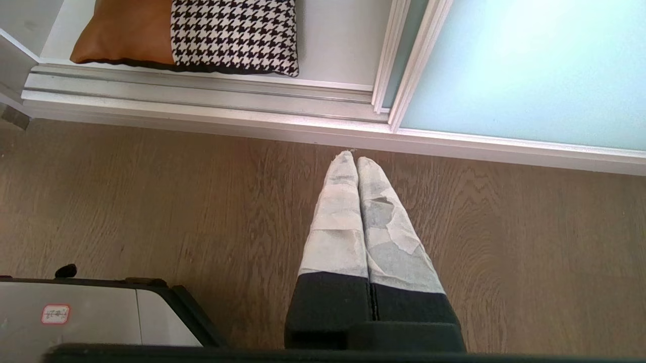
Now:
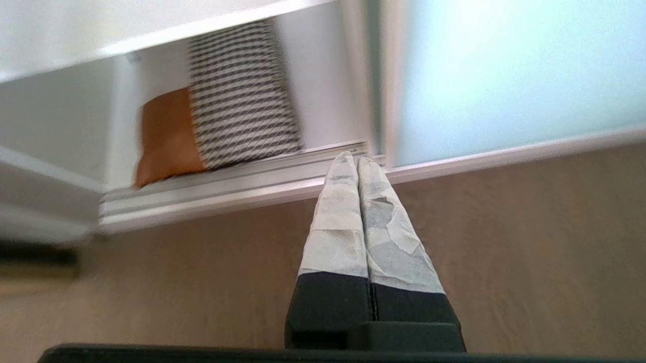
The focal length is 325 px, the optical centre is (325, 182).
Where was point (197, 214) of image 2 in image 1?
[148, 122]
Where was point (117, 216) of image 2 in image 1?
[45, 95]
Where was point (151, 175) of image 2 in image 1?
[97, 51]
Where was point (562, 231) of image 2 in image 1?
[561, 252]
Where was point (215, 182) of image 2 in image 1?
[180, 88]
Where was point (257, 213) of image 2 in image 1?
[222, 141]
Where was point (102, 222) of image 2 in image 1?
[24, 95]
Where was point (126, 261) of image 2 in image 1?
[44, 155]
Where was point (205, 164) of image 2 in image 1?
[175, 56]
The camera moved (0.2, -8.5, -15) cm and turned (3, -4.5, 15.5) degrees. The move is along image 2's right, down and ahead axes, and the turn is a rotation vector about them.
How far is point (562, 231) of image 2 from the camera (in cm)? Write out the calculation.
In image 1: (561, 252)
Lens distortion: small
With the camera's turn undone = (561, 252) rotated by (-3, 4.5, -15.5) degrees = (618, 201)
Parallax in x = 618 - 562 = 56 px
Pixels from centre = 618 - 325 = 293 px
Depth = (focal length * move right - pixels from centre * move ahead) / parallax = (325 * 0.2 - 293 * (-15)) / 56 = (65 - (-4395)) / 56 = 4460 / 56 = 79.6 cm
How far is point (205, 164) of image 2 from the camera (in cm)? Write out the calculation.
In image 1: (175, 56)
Lens distortion: small
With the camera's turn undone = (175, 56) rotated by (-3, 4.5, -15.5) degrees = (182, 118)
Parallax in y = 118 - 164 = -46 px
Pixels from centre = 118 - 182 = -64 px
Depth = (focal length * move down - pixels from centre * move ahead) / parallax = (325 * (-8.5) - (-64) * (-15)) / (-46) = (-2762.5 - 960) / (-46) = -3722.5 / (-46) = 80.9 cm
